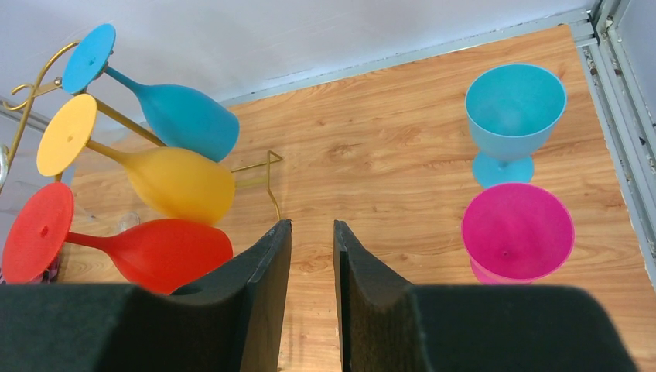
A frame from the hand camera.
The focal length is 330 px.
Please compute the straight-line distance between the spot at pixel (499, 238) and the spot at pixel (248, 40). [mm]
About 509 millimetres
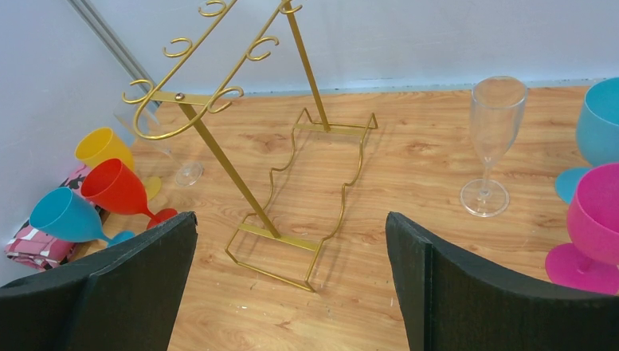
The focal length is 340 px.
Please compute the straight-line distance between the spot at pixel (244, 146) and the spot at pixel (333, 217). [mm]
About 291 millimetres
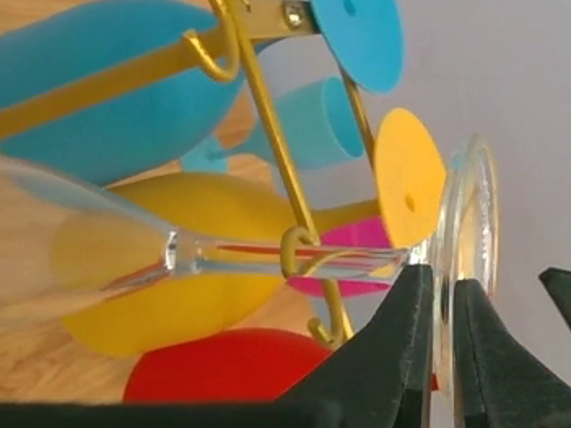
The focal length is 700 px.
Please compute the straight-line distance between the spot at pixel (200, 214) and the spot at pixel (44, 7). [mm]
About 387 millimetres
